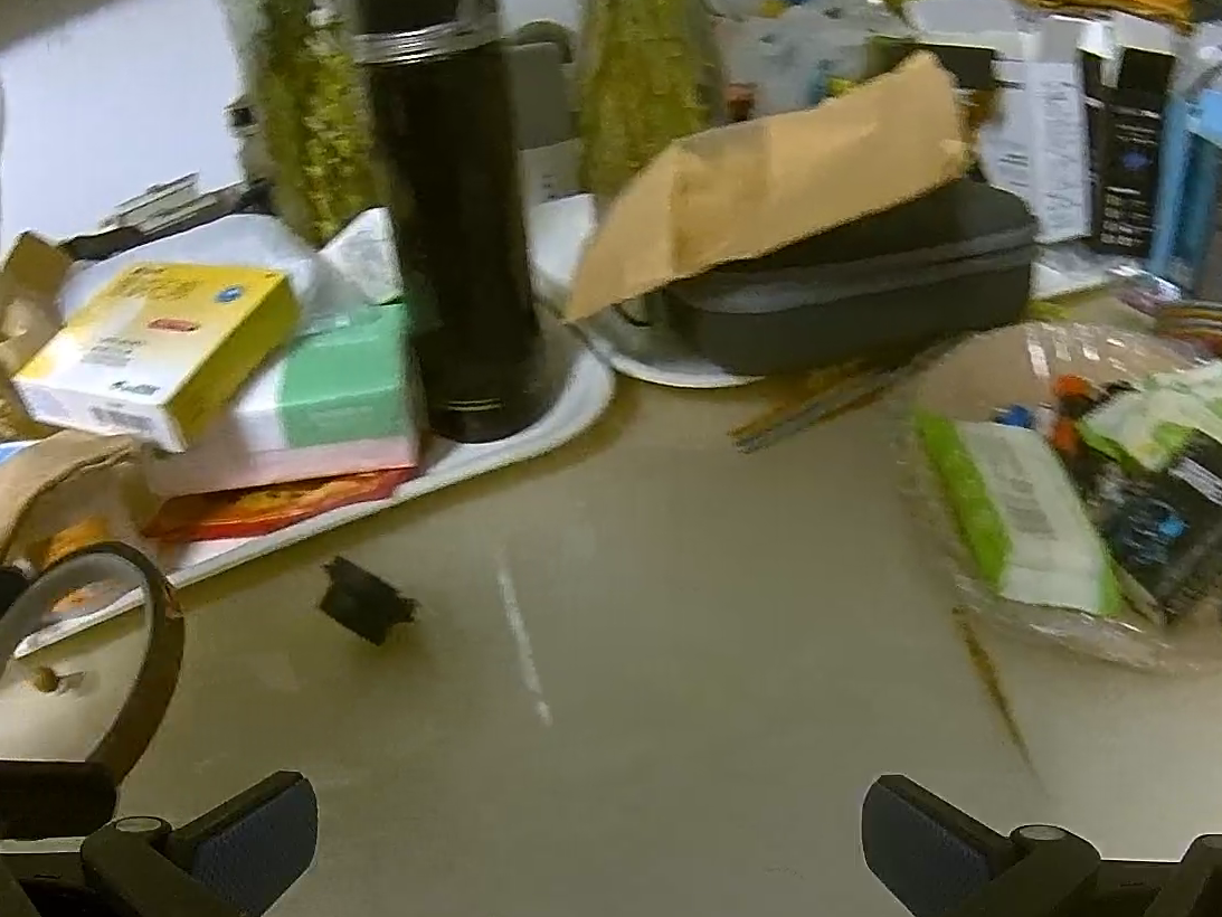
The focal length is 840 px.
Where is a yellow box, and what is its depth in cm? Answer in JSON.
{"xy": [158, 357], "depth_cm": 31.8}
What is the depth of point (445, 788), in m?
0.268
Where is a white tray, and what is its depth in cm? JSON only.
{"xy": [583, 407], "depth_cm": 39.3}
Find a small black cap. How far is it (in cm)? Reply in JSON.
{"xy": [365, 599], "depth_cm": 29.4}
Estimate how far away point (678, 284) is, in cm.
36.7
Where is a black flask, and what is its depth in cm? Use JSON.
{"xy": [454, 183], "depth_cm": 31.8}
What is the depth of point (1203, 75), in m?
0.386
